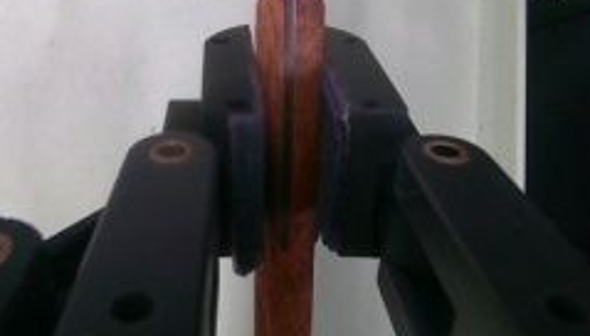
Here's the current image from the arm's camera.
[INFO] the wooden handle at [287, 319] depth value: 9.8 centimetres
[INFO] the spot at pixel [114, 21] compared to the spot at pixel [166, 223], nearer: the spot at pixel [166, 223]
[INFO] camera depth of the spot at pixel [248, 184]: 8.3 centimetres
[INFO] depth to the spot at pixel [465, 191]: 7.5 centimetres
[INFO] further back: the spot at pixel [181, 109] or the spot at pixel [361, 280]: the spot at pixel [361, 280]
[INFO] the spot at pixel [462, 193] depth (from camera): 7.4 centimetres
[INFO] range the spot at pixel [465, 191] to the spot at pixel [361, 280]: 10.6 centimetres
